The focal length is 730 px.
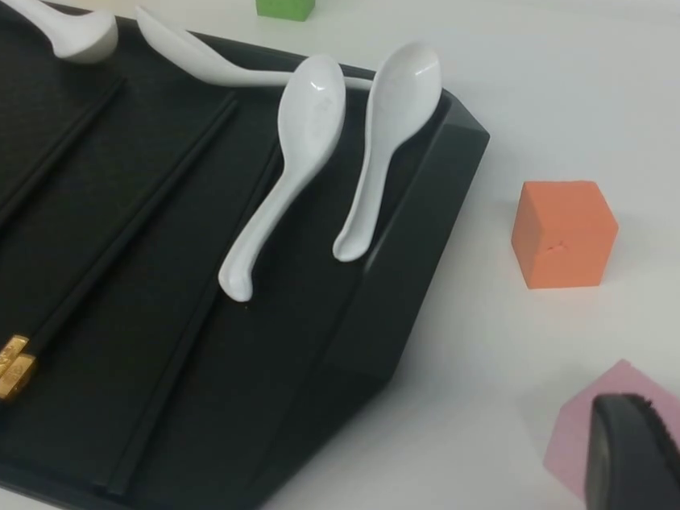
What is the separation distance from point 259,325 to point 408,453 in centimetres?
8.9

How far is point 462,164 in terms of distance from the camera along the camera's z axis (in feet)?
1.188

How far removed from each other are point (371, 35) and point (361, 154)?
0.170 meters

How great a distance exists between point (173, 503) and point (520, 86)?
1.137 ft

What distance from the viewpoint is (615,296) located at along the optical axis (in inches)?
12.88

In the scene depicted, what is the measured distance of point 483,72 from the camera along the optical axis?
49.9cm

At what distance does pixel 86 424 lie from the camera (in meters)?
0.284

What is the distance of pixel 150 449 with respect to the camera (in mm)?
275

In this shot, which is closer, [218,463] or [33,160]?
[218,463]

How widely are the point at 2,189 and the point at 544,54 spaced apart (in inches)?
14.03

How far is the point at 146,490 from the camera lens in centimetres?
26.1

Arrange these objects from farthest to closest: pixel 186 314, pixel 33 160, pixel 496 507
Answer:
pixel 33 160 > pixel 186 314 > pixel 496 507

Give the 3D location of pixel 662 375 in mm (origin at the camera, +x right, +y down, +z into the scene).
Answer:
(133, 50, 291)

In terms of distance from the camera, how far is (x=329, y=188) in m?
0.393

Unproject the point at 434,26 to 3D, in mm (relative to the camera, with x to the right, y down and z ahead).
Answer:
(72, -173, 556)

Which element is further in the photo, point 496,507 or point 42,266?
point 42,266

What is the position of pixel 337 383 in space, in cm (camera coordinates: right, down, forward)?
(-0.1, 4.7, 26.5)

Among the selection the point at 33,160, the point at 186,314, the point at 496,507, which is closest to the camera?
the point at 496,507

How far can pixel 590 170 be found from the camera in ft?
1.328

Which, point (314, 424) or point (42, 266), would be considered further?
point (42, 266)

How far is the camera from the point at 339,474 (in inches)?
10.47

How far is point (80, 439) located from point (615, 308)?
0.748 ft
